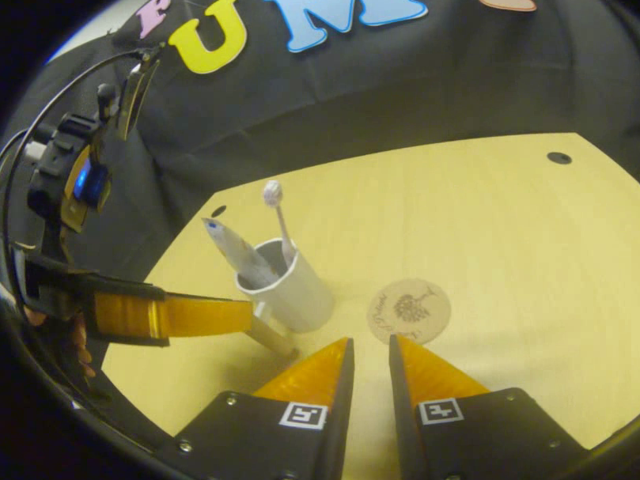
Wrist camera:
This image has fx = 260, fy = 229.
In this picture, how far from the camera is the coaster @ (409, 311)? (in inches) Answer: About 9.7 inches from the camera.
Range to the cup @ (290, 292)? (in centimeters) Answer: Its depth is about 23.8 centimeters.
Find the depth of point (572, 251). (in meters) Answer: Depth: 0.194 meters.
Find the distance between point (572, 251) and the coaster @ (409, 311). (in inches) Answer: 8.9 inches or so.
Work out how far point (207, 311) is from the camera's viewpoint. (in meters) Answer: I'd estimate 0.184 meters.
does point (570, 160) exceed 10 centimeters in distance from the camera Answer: yes
